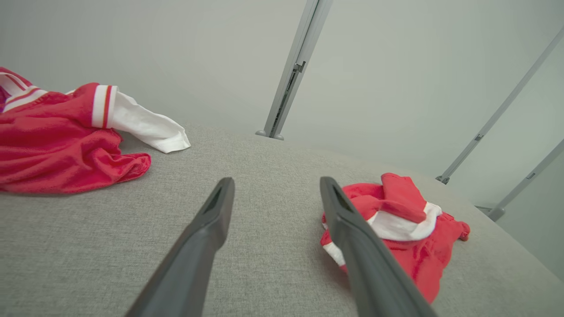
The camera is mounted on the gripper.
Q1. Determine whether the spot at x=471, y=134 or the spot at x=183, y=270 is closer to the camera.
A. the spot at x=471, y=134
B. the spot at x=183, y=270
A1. B

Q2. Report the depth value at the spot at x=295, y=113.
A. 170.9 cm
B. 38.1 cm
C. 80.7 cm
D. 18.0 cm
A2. C

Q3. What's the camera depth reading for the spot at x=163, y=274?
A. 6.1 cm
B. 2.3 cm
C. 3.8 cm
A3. A

